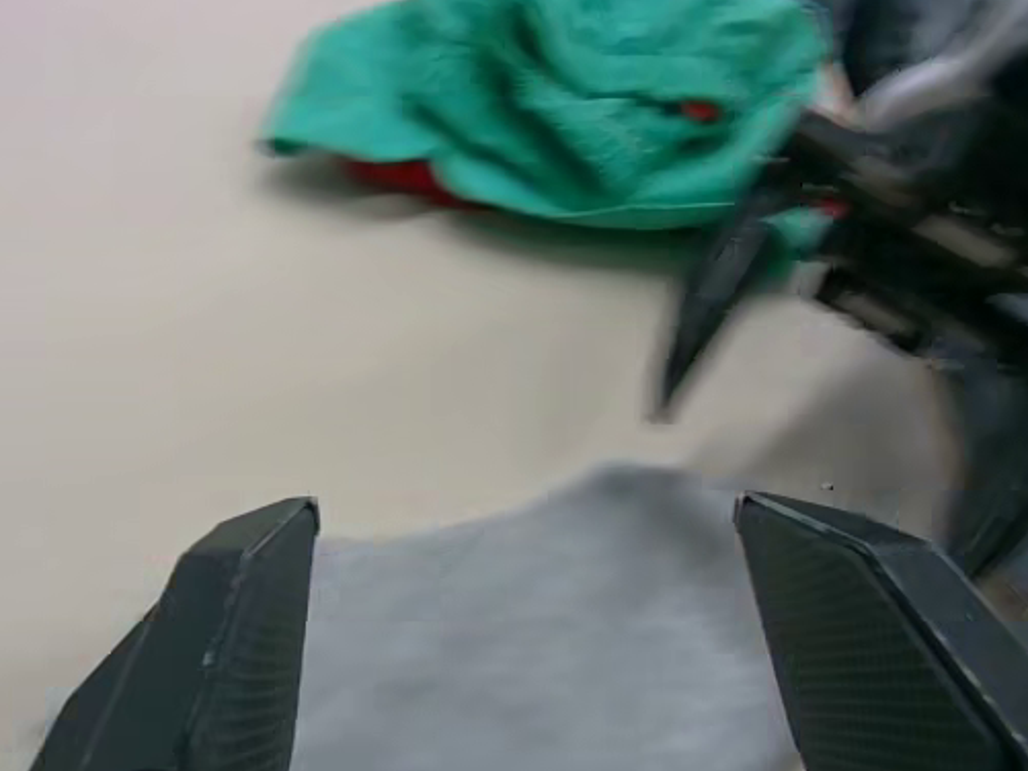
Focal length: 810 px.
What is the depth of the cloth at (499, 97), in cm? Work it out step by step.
True span: about 23.1 cm
Edge pixels: (282, 97), (813, 97)
Apparent span = 813 - 282 = 531 px
Distance = focal length * true span / apparent span = 810 * 23.1 / 531 = 35.2 cm
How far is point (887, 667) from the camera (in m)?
0.069
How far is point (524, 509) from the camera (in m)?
0.229
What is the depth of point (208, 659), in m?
0.064
